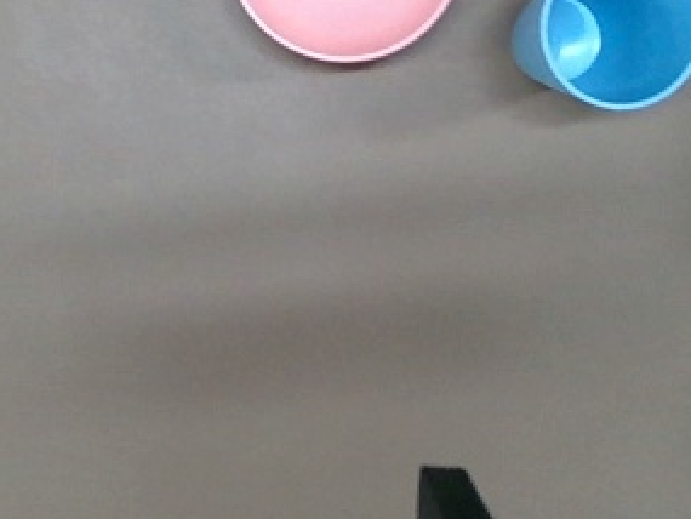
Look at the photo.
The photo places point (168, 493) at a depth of 61.1 cm.
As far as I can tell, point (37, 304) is 58.2 cm from the camera.
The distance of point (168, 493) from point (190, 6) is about 30.9 cm.
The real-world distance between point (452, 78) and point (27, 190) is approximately 27.3 cm.
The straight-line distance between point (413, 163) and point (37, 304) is 25.2 cm.
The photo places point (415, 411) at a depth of 61.8 cm.
